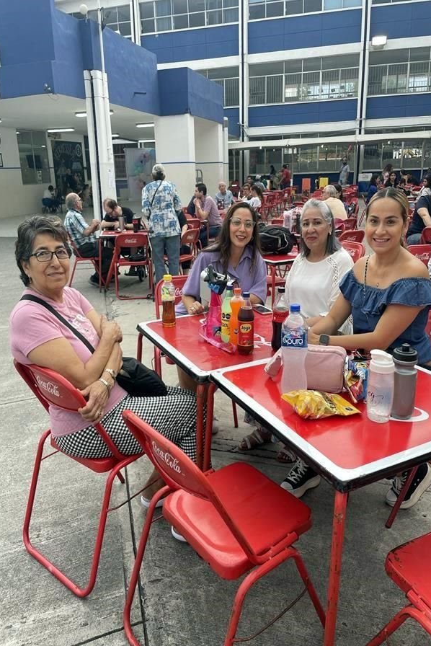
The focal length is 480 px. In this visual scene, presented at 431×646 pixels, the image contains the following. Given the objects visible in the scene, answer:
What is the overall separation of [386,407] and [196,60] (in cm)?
2586

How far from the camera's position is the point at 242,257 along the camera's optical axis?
9.61ft

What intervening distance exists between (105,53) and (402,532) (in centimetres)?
1076

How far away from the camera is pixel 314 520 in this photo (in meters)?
2.18

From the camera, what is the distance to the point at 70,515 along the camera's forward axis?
224 cm

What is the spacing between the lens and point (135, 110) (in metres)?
12.1

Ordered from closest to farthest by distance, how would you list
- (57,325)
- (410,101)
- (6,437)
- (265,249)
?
(57,325) < (6,437) < (265,249) < (410,101)

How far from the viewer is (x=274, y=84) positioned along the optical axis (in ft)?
78.0

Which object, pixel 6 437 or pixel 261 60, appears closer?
pixel 6 437

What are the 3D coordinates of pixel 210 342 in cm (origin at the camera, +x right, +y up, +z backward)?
(-3, -9, -225)

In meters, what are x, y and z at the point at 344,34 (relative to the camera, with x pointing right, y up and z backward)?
(5.88, 13.18, -21.98)

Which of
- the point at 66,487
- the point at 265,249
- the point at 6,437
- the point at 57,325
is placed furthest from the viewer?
the point at 265,249

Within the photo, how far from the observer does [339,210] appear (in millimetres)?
6958

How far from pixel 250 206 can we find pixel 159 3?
25.1 m

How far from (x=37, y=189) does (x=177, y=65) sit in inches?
422

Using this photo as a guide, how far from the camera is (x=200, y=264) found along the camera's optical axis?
9.47ft

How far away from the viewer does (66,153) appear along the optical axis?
21.0m

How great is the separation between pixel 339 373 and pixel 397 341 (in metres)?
0.62

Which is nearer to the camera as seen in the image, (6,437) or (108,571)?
(108,571)

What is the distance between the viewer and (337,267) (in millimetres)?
2744

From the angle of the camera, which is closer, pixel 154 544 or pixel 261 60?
pixel 154 544

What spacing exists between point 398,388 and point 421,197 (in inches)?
201

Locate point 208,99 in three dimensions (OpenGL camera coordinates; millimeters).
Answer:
(-222, 7226, -15485)
